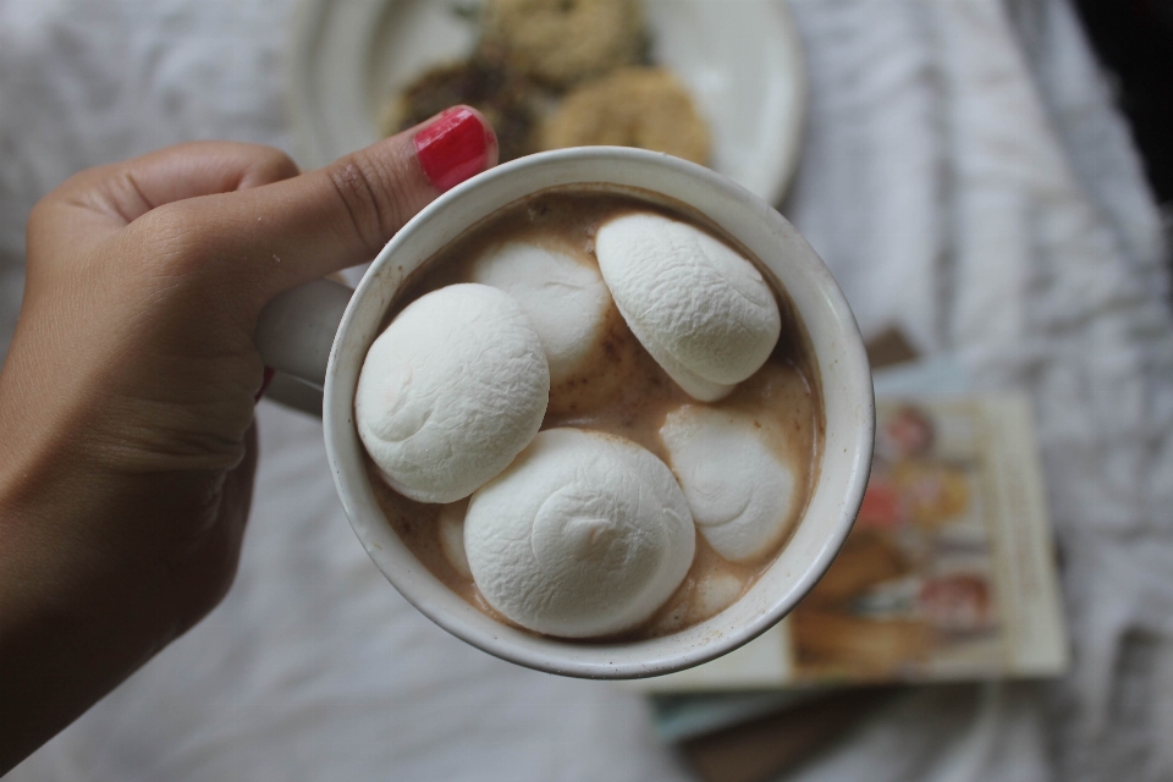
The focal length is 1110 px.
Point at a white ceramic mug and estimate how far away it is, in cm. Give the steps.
Location: (468, 205)
Edge pixels: (263, 318), (864, 469)
Size in the image = sqrt((864 - 263)^2 + (469 - 318)^2) = 620 px
Real size ≈ 10.8 cm
Distance from the camera = focal length * real size / size in the image = 1110 * 10.8 / 620 = 19.3 cm
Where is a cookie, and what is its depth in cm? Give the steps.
Location: (631, 116)
Edge pixels: (551, 116), (706, 122)
Size in the image = sqrt((706 - 551)^2 + (122 - 116)^2) = 155 px
Real size ≈ 5.2 cm
Distance from the camera = focal length * real size / size in the image = 1110 * 5.2 / 155 = 37.2 cm
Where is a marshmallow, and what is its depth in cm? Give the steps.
Location: (579, 534)
Edge pixels: (467, 554), (689, 517)
Size in the image = sqrt((689 - 467)^2 + (554 - 517)^2) = 225 px
Real size ≈ 3.7 cm
Distance from the camera = focal length * real size / size in the image = 1110 * 3.7 / 225 = 18.3 cm
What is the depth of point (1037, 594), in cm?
34.4
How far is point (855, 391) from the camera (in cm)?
19.3
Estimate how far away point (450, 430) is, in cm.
17.6
